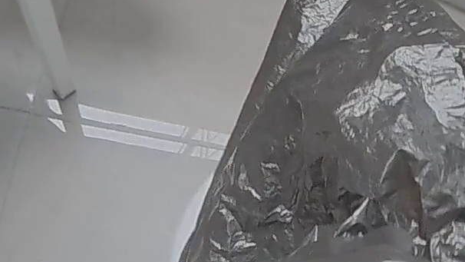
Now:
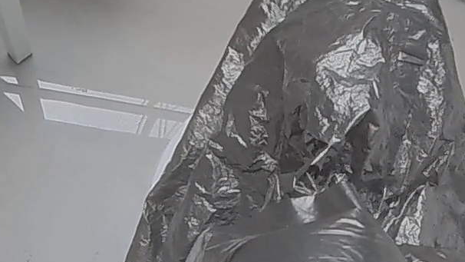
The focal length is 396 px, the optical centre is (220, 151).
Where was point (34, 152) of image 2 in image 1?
[76, 182]
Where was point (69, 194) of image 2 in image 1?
[107, 223]
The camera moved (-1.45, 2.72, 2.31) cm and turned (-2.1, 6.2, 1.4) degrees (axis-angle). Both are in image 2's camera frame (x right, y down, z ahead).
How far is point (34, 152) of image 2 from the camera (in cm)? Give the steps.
In image 1: (76, 182)
Lens distortion: too large to triangulate
Depth by eye ~ 46.7 cm
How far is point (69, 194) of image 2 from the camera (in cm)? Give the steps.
In image 1: (107, 223)
Lens distortion: too large to triangulate
Depth by eye ~ 46.5 cm
